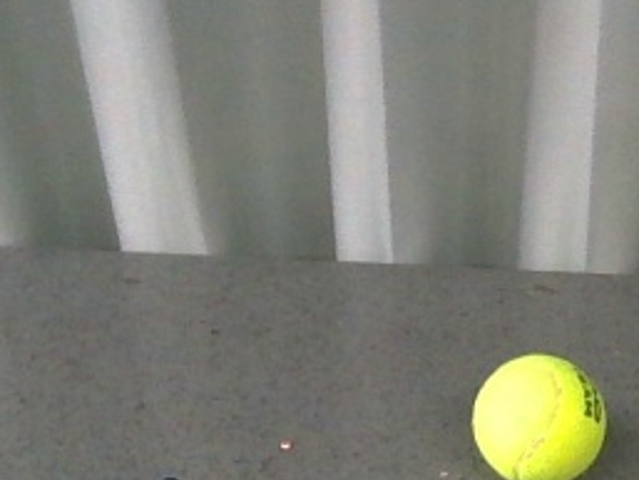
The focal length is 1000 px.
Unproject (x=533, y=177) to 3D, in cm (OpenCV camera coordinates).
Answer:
(14.7, -4.3, 67.7)

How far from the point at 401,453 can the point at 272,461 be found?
6.8cm

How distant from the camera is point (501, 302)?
2.180 feet

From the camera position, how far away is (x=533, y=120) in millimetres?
658

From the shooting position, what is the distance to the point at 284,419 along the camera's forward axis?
0.561 m

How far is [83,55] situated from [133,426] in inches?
10.19

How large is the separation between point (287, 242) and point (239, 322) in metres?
0.120

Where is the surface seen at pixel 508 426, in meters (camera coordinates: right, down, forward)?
(0.092, 0.091, 0.472)

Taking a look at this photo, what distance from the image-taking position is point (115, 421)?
1.864 feet

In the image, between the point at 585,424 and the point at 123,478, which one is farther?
the point at 123,478

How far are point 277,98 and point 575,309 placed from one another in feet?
0.820

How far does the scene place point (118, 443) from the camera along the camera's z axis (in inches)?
21.62

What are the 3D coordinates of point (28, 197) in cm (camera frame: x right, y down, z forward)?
(-20.7, -2.9, 77.1)

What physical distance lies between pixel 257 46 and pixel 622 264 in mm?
295

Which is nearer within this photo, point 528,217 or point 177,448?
point 177,448

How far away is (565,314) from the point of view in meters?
0.648

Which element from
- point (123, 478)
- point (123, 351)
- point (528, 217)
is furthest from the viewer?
point (528, 217)

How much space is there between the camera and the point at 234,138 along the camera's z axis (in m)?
0.717

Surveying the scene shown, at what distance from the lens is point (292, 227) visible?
75.4 cm

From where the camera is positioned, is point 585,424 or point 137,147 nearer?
point 585,424

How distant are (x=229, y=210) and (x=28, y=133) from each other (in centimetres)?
15.0

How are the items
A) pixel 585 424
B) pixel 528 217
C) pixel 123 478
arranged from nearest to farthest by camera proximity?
pixel 585 424
pixel 123 478
pixel 528 217

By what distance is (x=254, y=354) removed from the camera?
0.621 meters
